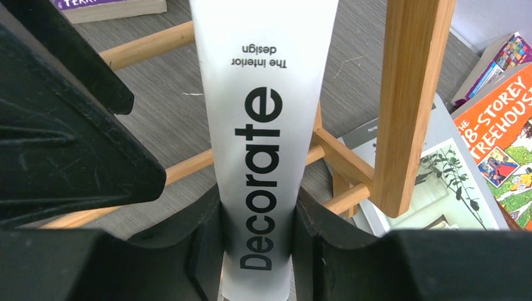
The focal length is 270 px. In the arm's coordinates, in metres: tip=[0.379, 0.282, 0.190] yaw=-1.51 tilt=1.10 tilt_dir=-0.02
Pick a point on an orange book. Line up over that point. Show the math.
Orange book: pixel (492, 118)
Going straight down, the gripper lands at: (257, 186)
Error right in the image: about 0.311 m
Error up in the image: about 0.100 m
Image right, in the arm's axes = (cos(yaw), sin(yaw)) = (cos(-1.51), sin(-1.51)) = (0.061, -0.998)
Image up, in the arm's axes = (-sin(yaw), cos(yaw)) = (0.998, 0.061)
Move = error right * image right + error up * image up = 0.311 * (0.061, -0.998) + 0.100 * (0.998, 0.061) = (0.119, -0.304) m
Target = tip + move = (0.379, 0.282) + (0.119, -0.304) = (0.498, -0.022) m
Length of the move = sqrt(0.119^2 + (-0.304)^2) = 0.326 m
Lined up to begin with (within 0.02 m)? 0.326 >= 0.02, so no
